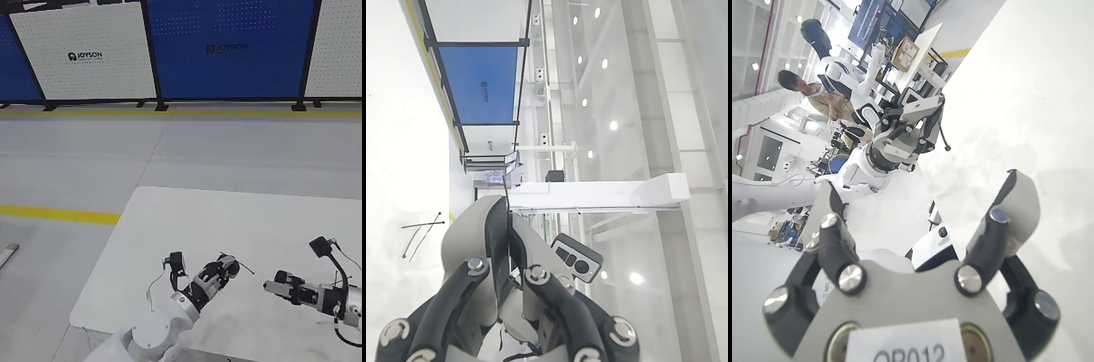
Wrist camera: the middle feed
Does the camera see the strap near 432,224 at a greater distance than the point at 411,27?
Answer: No.
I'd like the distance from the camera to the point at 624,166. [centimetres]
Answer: 430.4
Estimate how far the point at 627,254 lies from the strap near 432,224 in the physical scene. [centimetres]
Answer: 403.1
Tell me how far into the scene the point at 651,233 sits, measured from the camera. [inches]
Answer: 145.6
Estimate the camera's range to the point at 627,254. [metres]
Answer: 3.993
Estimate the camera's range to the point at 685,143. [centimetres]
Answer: 370.1
